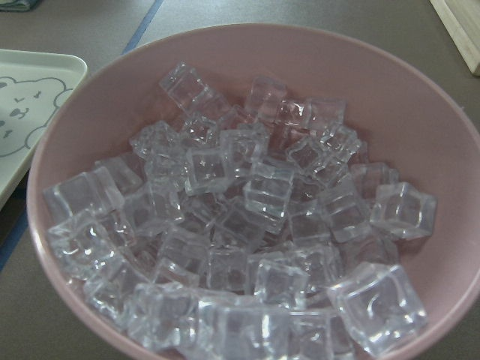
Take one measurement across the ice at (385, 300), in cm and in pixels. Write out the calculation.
Actual span: about 2.7 cm
Edge pixels: (345, 323), (412, 286)
Span in pixels = sqrt((412 - 345)^2 + (323 - 286)^2) = 77 px
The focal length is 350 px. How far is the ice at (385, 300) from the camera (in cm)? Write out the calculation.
Distance = focal length * actual span / span in pixels = 350 * 2.7 / 77 = 12.3 cm
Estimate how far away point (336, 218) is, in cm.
19.5
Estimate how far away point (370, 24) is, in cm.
40.7
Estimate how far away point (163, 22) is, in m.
0.409
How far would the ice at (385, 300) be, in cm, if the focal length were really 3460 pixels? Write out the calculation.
Distance = focal length * actual span / span in pixels = 3460 * 2.7 / 77 = 121.3 cm
